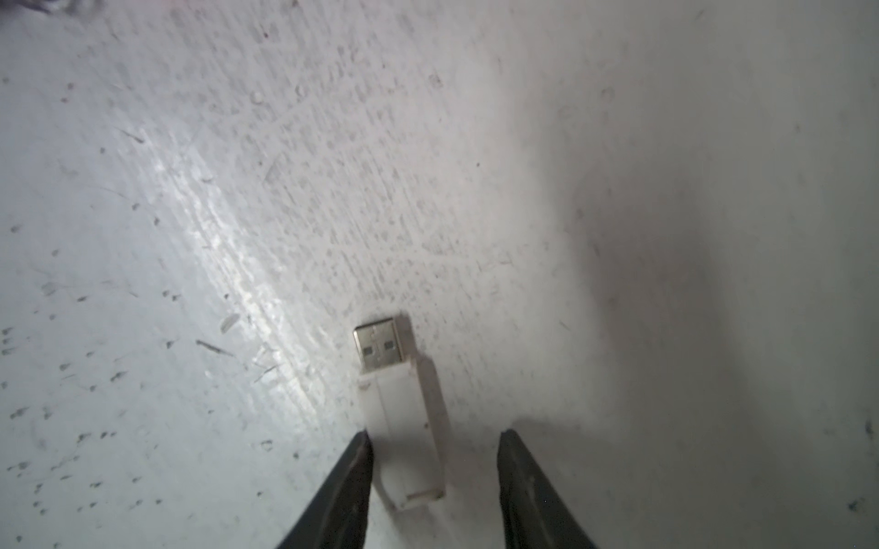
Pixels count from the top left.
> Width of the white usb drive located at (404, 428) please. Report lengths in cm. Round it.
2 cm
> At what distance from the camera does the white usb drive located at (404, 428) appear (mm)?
92 mm
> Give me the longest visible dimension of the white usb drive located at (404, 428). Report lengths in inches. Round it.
2 in
